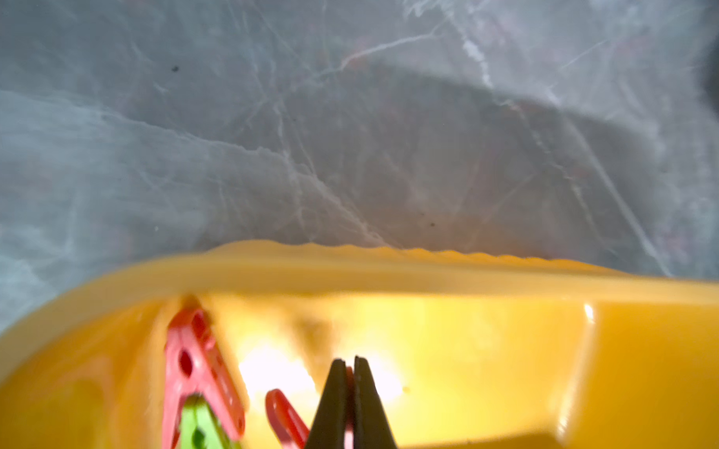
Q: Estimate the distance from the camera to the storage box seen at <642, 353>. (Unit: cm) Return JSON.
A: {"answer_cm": 13.3}
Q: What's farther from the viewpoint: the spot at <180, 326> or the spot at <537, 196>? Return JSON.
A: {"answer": "spot at <537, 196>"}
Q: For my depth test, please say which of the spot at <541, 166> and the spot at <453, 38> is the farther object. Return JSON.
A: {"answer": "spot at <541, 166>"}
